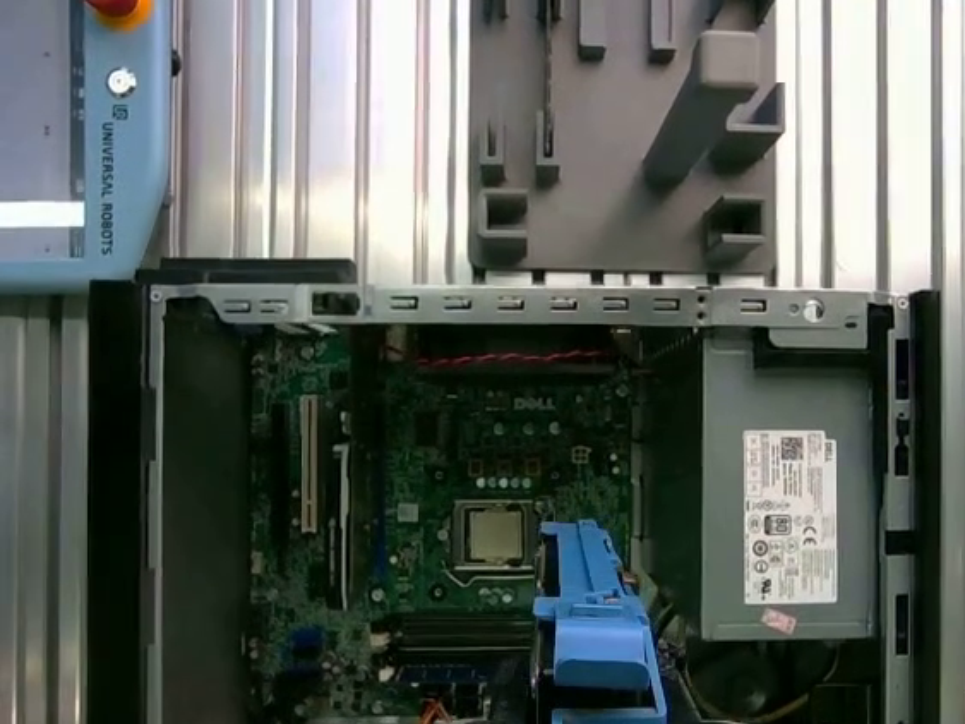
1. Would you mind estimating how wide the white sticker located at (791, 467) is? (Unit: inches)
1.6 inches, roughly.
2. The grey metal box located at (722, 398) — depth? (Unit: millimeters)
Depth: 302 millimeters.
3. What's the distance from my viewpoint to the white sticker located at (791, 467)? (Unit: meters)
0.303 meters, roughly.
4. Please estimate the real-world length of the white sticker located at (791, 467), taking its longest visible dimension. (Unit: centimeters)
I'd put the white sticker located at (791, 467) at 7.7 centimeters.
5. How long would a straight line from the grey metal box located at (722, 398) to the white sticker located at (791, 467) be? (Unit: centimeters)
4.4 centimeters
